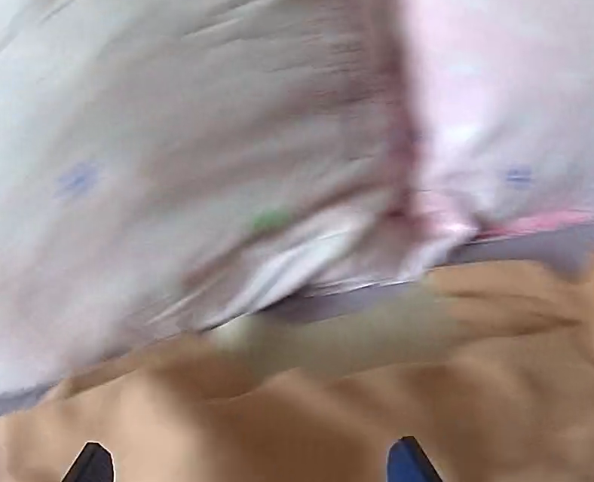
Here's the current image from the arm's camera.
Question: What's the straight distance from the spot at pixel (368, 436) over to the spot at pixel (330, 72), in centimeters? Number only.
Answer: 22.3

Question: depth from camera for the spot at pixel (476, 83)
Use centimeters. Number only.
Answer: 33.0

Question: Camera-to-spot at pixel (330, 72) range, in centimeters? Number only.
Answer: 29.1

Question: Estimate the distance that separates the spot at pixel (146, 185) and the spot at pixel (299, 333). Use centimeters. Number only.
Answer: 14.1

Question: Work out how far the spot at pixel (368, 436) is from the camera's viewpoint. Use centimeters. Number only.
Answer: 22.2

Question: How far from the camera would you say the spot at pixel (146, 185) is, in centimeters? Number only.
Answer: 24.7

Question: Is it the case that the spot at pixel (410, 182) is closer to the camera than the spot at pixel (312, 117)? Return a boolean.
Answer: false

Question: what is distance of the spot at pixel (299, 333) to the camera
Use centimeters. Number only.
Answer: 30.9

